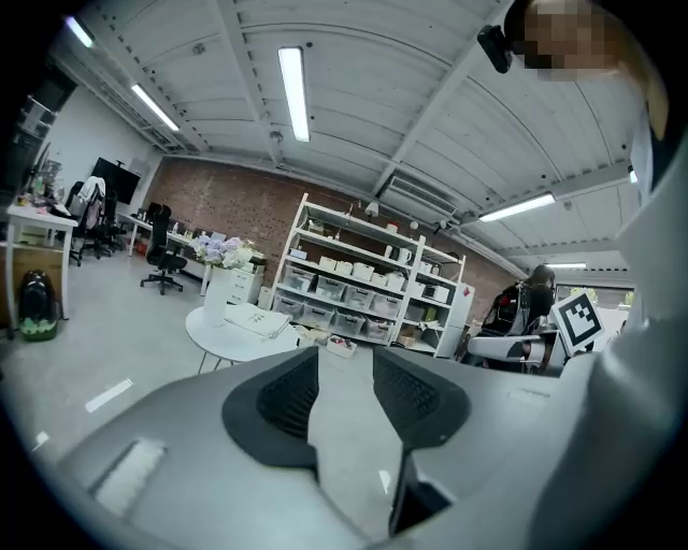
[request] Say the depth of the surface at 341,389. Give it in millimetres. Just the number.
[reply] 1307
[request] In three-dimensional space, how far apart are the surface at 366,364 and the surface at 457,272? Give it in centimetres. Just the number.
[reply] 292.9
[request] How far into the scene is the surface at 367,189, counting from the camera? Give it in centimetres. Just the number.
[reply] 312.5
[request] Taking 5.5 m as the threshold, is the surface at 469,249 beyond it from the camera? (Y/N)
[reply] N
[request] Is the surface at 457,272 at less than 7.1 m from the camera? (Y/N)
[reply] Y
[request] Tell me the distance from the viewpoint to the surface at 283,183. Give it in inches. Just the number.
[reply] 111.3
